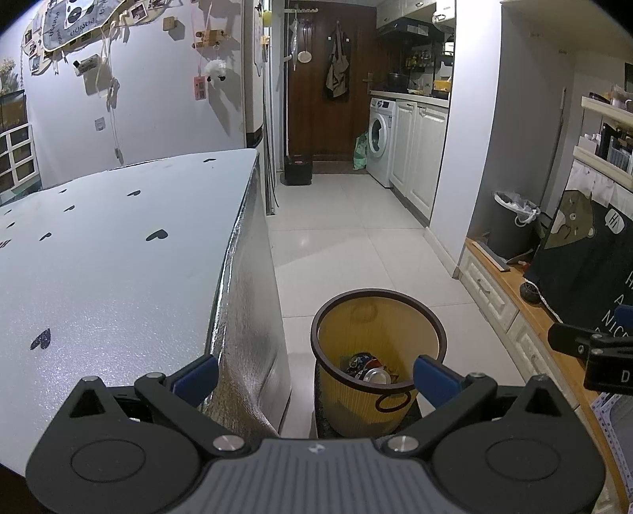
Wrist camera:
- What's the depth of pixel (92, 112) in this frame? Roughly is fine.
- I'd say 842 mm.
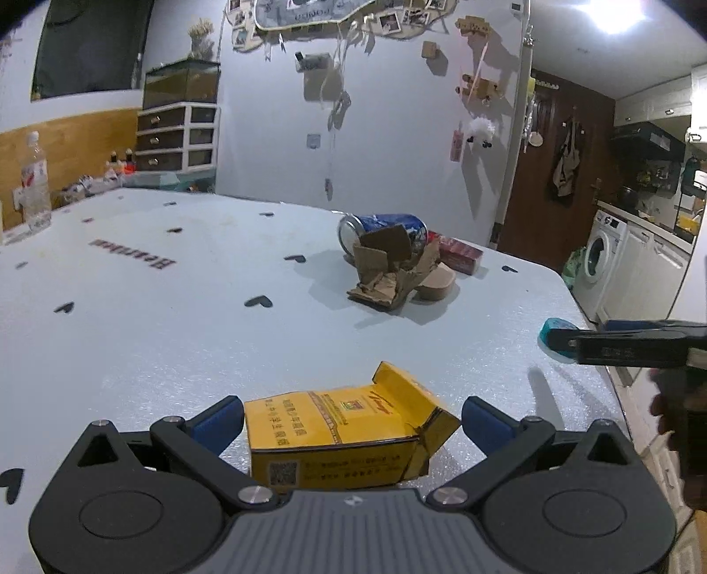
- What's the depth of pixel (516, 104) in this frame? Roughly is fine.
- I'd say 773 mm.
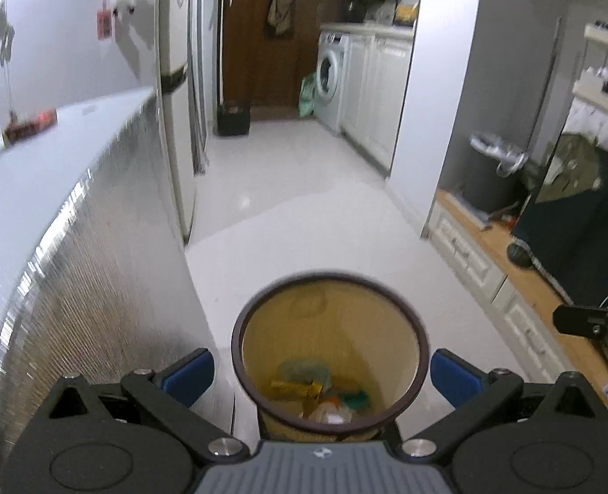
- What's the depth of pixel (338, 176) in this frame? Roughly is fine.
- I'd say 1927 mm.
